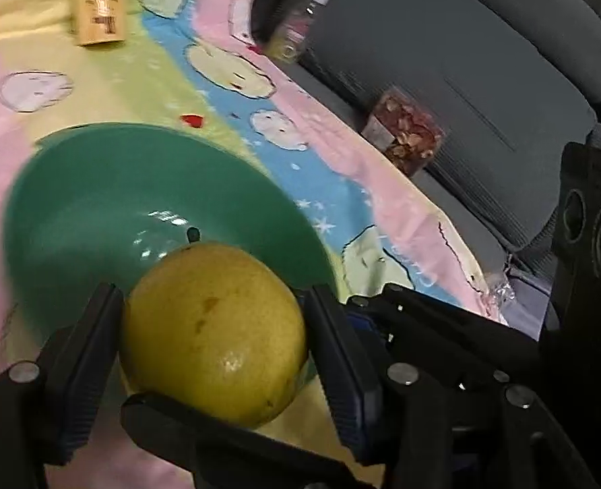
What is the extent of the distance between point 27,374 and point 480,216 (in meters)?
0.764

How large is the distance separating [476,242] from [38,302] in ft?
2.158

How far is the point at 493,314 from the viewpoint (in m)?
0.520

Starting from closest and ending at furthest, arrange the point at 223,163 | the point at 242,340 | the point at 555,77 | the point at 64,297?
the point at 242,340
the point at 64,297
the point at 223,163
the point at 555,77

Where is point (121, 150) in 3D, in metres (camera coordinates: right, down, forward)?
(-0.124, -0.064, 0.264)

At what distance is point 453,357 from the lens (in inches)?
5.39

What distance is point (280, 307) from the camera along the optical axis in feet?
0.385

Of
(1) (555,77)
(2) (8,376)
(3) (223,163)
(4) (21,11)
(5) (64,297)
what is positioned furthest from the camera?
(1) (555,77)

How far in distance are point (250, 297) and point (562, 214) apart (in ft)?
0.359

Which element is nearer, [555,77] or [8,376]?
[8,376]

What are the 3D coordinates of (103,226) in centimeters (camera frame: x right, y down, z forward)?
(-14.2, -1.1, 27.5)

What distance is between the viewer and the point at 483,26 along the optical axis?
69.2 cm

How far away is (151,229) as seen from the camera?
30.5 centimetres

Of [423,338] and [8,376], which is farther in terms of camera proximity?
[423,338]

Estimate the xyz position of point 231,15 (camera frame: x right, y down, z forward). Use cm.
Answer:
(-11.3, -41.1, 65.9)

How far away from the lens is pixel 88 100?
1.207 feet

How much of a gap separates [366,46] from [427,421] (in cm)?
73.4

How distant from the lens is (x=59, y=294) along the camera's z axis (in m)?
0.233

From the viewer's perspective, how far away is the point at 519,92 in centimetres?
67.4

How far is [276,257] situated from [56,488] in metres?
0.224

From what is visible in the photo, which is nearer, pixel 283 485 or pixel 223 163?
pixel 283 485

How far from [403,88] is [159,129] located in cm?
53.3

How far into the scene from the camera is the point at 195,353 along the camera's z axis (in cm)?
10.3
